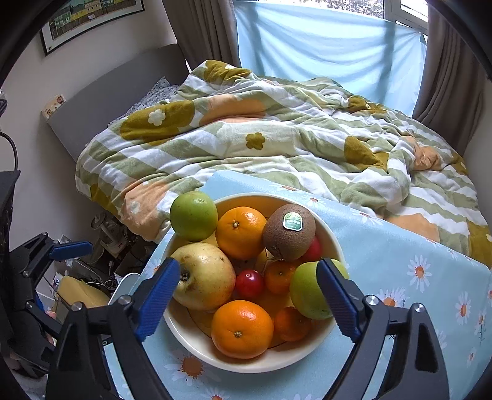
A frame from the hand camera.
The width across the green fruit located at (193, 217) works out to 5 cm.
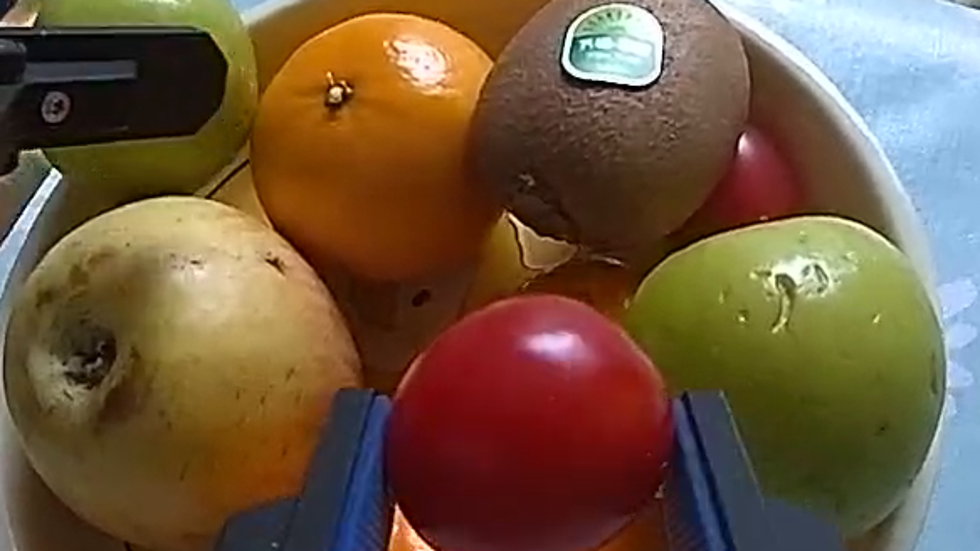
The width across the red tomato located at (532, 430) works out to 3 cm.
